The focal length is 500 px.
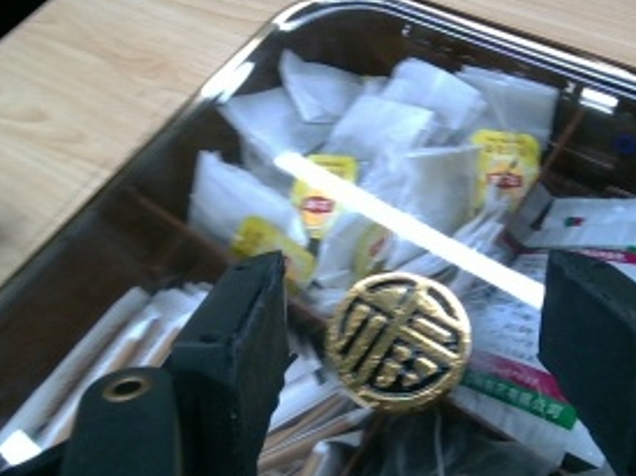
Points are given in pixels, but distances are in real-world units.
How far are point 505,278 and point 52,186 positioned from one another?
0.240 meters

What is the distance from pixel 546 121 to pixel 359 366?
5.17 inches

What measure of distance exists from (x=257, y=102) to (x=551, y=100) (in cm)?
11.6

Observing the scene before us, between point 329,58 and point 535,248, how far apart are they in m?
0.123

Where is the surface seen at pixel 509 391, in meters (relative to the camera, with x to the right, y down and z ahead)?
(0.056, 0.045, 0.139)

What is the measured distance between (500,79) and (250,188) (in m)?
0.104

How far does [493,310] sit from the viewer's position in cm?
17.3

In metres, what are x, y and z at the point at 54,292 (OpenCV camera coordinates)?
(-0.090, 0.019, 0.183)

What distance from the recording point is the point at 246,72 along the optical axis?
8.27 inches

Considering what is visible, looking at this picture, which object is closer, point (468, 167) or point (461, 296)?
point (461, 296)

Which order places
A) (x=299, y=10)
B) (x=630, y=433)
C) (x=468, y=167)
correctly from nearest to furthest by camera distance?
(x=630, y=433), (x=468, y=167), (x=299, y=10)

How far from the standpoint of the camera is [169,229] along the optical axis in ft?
0.629

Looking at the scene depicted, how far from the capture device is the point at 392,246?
169mm

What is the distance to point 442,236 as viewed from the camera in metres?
0.165

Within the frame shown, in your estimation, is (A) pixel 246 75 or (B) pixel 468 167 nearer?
(B) pixel 468 167

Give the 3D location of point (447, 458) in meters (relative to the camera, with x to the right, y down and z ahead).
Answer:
(0.033, 0.056, 0.124)

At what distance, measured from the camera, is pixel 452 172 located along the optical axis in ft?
0.572

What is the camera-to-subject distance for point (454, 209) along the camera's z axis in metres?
0.173

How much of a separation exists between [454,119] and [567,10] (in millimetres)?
139

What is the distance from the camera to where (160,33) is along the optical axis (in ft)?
1.082

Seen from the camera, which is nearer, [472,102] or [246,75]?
[472,102]

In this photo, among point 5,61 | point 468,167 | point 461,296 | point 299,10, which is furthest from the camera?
point 5,61

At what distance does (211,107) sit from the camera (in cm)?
20.3
